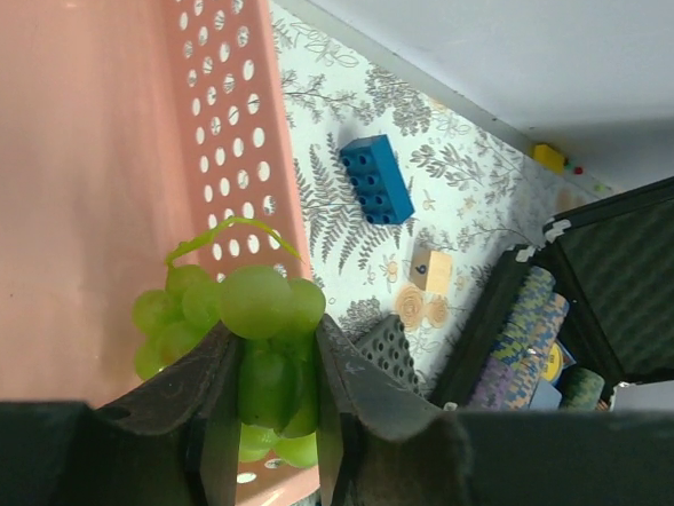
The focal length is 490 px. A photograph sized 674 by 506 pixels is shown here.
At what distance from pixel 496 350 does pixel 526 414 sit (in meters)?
0.447

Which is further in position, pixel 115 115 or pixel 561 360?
pixel 561 360

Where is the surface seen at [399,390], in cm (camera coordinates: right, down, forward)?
(1.1, 2.4, 8.8)

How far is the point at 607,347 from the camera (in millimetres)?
617

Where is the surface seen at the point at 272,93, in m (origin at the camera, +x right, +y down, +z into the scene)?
(-0.027, -0.066, 0.201)

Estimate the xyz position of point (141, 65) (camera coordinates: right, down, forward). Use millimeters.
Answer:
(-101, -96, 244)

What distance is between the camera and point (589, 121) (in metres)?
0.496

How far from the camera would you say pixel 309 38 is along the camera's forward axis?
33.8cm

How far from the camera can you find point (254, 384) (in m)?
0.118

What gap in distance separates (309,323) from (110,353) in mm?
158

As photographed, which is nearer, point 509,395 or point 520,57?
point 520,57

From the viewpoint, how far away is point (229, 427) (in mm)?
99

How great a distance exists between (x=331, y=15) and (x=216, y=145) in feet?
0.579

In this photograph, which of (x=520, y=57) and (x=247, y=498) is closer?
(x=247, y=498)

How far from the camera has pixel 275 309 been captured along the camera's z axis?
0.116 m

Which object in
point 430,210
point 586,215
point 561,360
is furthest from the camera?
point 561,360

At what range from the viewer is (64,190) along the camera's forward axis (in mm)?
225

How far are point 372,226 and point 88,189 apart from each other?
0.717 ft

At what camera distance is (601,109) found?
18.30 inches

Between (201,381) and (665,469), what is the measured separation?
2.82 inches

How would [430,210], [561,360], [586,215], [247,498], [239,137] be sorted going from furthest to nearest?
[561,360]
[586,215]
[430,210]
[239,137]
[247,498]

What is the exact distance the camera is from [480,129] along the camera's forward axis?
48.1cm
